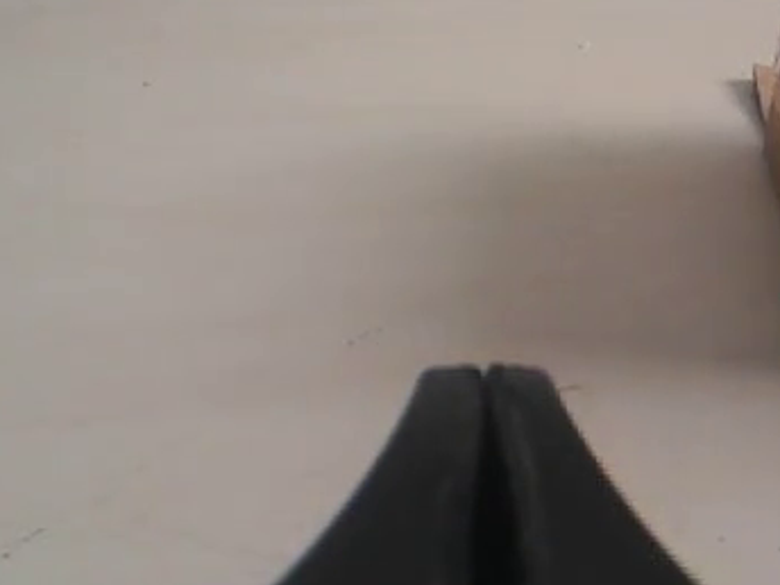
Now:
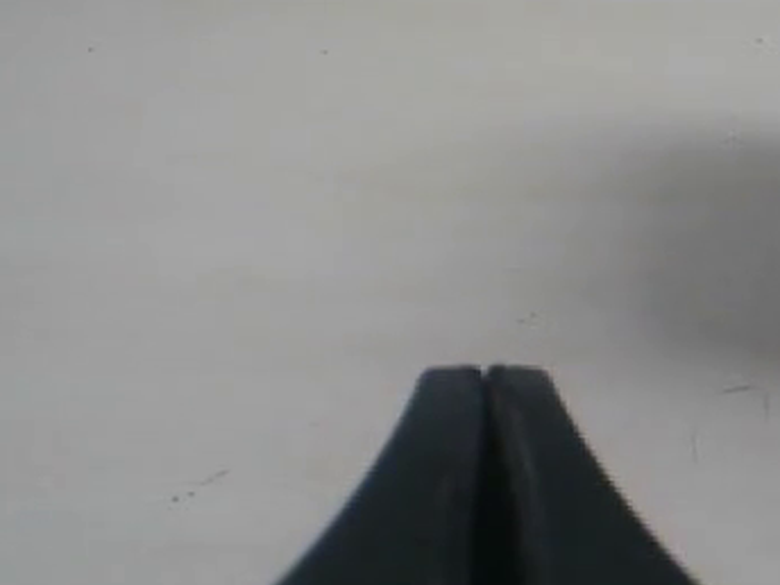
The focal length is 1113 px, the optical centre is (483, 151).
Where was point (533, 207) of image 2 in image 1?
[361, 226]
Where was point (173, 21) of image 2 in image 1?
out of view
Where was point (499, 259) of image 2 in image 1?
[328, 282]
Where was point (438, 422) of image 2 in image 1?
on the gripper
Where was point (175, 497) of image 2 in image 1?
out of view
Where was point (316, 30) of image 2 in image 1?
[134, 62]
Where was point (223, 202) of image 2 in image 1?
[36, 247]
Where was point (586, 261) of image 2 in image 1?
[414, 276]
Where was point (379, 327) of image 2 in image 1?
[204, 362]
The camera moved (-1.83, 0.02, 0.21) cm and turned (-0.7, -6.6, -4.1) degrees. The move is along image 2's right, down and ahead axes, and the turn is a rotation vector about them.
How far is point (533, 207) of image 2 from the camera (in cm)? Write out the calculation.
Match in image 1: (361, 226)
Lens distortion: small
Without the rotation = (361, 226) rotated by (0.7, 6.6, 4.1) degrees = (485, 208)
Parallax in x = 485 - 533 = -48 px
Pixels from centre = 485 - 483 = 2 px
Depth = (focal length * move right - pixels from centre * move ahead) / parallax = (1113 * (-1.83) - 2 * 0.21) / (-48) = (-2036.79 - 0.42) / (-48) = -2037.21 / (-48) = 42.4 cm
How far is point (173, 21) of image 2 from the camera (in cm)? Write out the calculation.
Match in image 1: out of view, so can't triangulate
Depth by eye ≈ 55.1 cm
